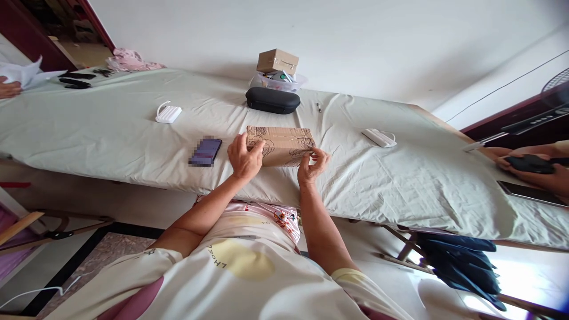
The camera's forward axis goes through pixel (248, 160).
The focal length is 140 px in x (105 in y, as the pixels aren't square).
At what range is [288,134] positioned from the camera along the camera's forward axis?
42.1 cm

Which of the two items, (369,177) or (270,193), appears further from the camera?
(369,177)

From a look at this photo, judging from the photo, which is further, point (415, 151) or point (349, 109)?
point (349, 109)

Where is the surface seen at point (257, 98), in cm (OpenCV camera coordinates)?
(4.2, -40.1, 67.7)

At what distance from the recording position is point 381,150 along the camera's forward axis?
0.631 meters

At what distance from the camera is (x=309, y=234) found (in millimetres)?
352

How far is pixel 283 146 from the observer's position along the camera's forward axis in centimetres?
38.8

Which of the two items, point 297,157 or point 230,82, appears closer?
point 297,157

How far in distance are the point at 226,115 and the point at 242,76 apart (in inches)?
29.23

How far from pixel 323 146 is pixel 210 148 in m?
0.475

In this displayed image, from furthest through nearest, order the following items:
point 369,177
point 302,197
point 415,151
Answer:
point 415,151 → point 369,177 → point 302,197

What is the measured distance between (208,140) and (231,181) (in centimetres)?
29.8

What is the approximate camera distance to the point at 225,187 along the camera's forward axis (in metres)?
0.345

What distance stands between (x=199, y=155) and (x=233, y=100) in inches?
23.32

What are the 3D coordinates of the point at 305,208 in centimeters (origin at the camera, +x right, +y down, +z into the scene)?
(15.3, 16.9, 38.0)

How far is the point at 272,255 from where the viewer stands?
0.229m

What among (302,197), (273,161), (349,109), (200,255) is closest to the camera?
(200,255)

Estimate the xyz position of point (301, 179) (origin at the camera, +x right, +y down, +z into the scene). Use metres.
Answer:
(0.152, 0.072, 0.403)

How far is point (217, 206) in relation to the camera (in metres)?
0.329

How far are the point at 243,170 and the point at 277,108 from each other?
1.846 ft

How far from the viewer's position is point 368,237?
852mm

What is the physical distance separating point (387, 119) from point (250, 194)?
3.475 feet

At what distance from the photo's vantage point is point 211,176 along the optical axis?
0.452 meters
